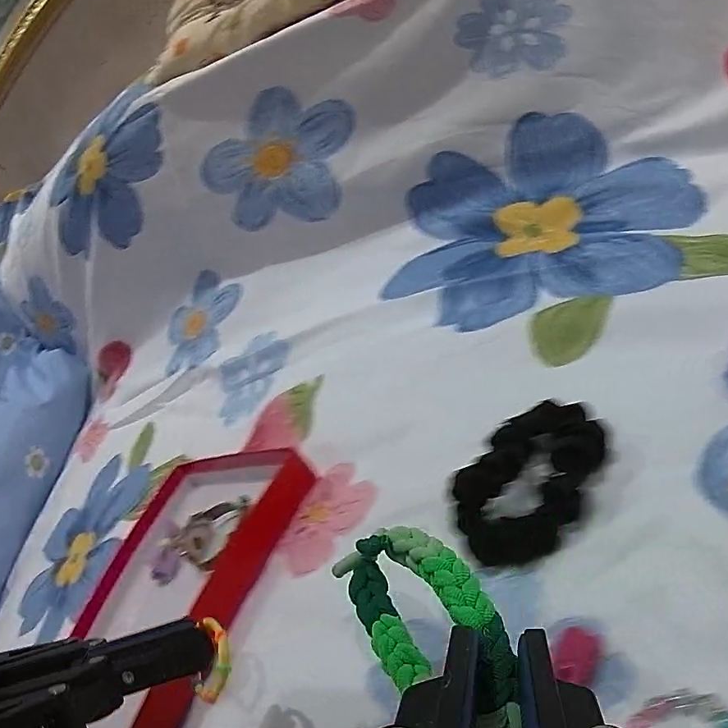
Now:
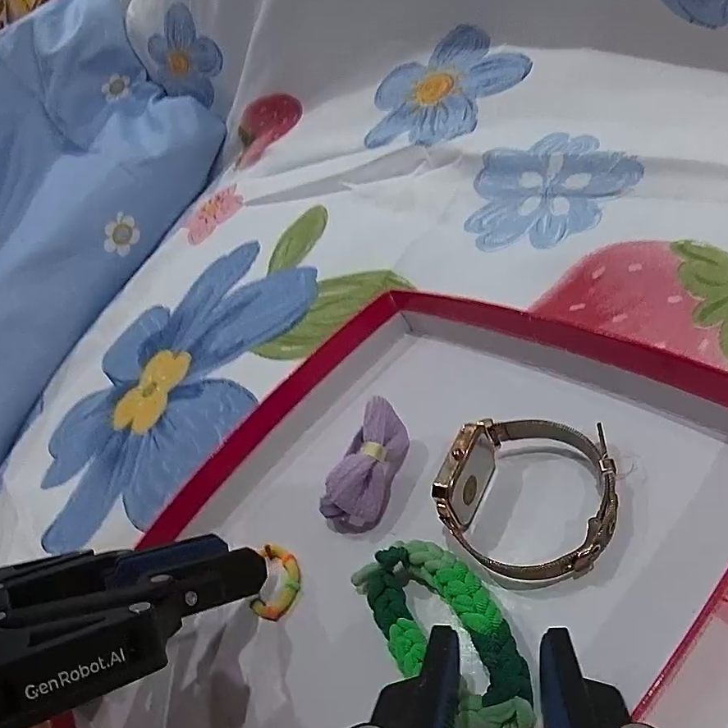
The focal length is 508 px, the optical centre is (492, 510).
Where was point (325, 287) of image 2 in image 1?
[154, 473]
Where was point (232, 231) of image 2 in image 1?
[106, 449]
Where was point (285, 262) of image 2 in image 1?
[135, 463]
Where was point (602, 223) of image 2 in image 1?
[273, 389]
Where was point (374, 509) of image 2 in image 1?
[171, 568]
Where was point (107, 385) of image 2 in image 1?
[49, 565]
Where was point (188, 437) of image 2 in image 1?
[98, 573]
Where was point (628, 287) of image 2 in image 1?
[272, 423]
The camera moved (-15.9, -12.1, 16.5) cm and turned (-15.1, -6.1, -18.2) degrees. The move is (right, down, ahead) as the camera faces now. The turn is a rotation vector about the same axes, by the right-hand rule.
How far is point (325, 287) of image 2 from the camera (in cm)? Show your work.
Same point in image 1: (154, 473)
Lens distortion: too large to triangulate
Estimated depth ~ 28.6 cm
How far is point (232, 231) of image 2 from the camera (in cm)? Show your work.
Same point in image 1: (106, 449)
Lens distortion: too large to triangulate
Estimated depth ~ 37.2 cm
